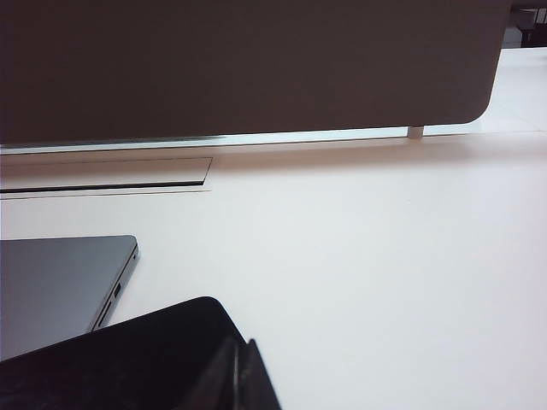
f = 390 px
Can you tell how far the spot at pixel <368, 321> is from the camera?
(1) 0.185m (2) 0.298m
2
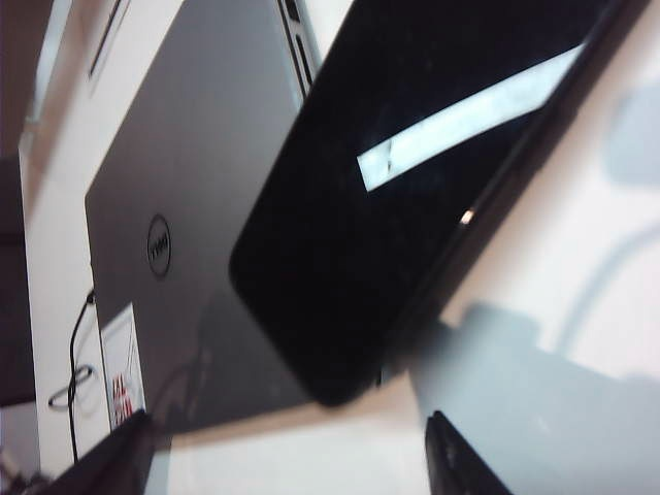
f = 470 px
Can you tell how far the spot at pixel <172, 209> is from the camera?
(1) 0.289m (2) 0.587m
1
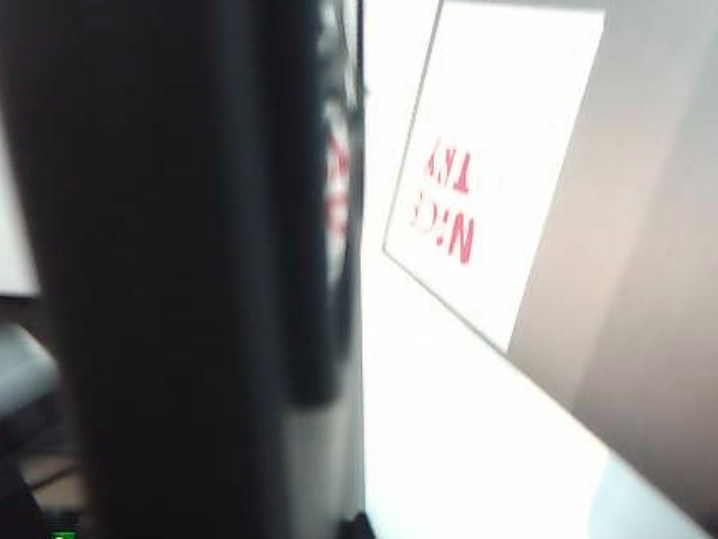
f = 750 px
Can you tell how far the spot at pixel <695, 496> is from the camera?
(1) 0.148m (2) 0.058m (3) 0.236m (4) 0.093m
1
